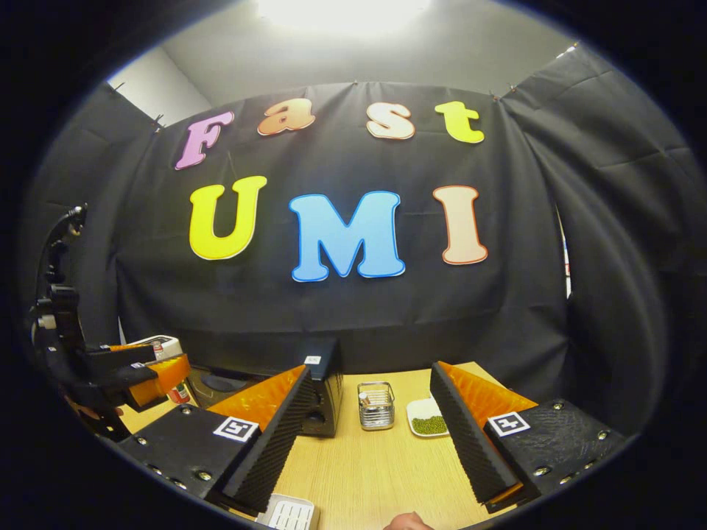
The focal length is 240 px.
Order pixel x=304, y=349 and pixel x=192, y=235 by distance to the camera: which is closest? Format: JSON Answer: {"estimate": "pixel x=304, y=349"}
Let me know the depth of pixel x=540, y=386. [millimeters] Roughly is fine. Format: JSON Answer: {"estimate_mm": 562}
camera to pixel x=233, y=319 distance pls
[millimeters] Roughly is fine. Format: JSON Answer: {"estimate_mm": 701}
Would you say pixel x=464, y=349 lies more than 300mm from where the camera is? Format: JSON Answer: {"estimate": true}
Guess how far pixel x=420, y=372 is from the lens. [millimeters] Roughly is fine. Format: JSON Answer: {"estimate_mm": 626}
